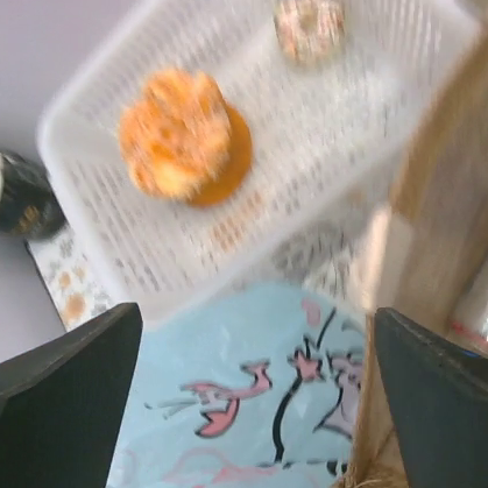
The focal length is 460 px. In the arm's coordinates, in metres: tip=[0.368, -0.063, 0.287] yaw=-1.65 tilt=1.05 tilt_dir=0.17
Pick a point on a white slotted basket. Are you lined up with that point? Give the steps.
White slotted basket: pixel (327, 124)
Going straight down, the gripper lands at: (387, 317)
Offset right in the picture ~ -0.048 m
Offset up in the picture ~ 0.183 m
Picture right, in the arm's axes = (cos(yaw), sin(yaw)) = (cos(-1.65), sin(-1.65)) = (-0.079, -0.997)
Picture up, in the arm's axes = (-sin(yaw), cos(yaw)) = (0.997, -0.079)
Move = offset right * picture right + offset up * picture up = -0.048 * (-0.079, -0.997) + 0.183 * (0.997, -0.079) = (0.186, 0.033) m
Target = tip + move = (0.368, -0.063) + (0.186, 0.033) = (0.554, -0.030) m
Length of the move = sqrt(0.186**2 + 0.033**2) = 0.189 m
Lined up (within 0.02 m)? 0.189 >= 0.02, so no
